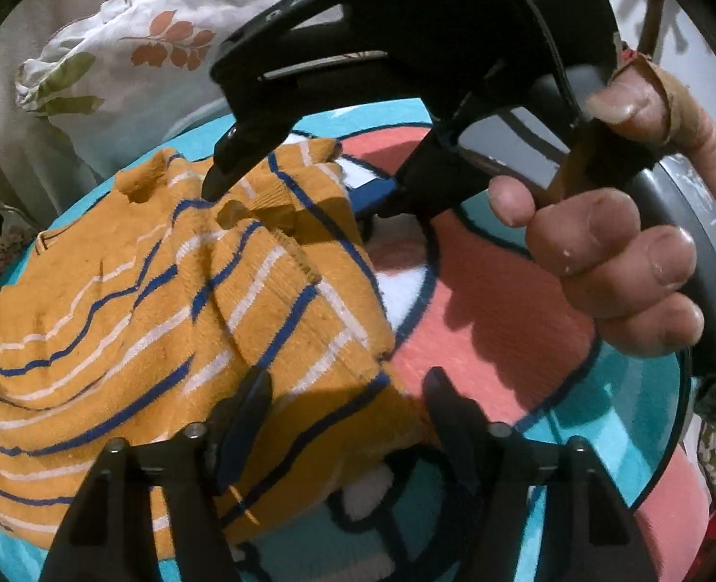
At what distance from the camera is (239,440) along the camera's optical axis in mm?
75

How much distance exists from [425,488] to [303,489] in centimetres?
5.4

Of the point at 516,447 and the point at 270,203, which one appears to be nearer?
the point at 516,447

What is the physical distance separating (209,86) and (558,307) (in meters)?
0.365

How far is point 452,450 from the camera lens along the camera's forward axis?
0.079 meters

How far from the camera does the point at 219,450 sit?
65mm

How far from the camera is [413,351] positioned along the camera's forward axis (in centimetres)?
13.9

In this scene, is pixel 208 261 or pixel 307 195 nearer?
pixel 208 261

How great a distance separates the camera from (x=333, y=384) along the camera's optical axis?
10.5 cm

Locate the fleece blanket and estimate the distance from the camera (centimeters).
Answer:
[485,308], 14.9 centimeters

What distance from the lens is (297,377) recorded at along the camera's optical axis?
0.105 m

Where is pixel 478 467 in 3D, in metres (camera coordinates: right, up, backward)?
(0.032, -0.046, -0.062)

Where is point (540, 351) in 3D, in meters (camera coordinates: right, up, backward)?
(0.101, -0.033, -0.136)

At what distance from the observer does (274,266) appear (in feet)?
0.380

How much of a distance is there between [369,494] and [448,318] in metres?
0.095

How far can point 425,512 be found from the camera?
3.94 inches

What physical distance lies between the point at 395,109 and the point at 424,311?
0.217m
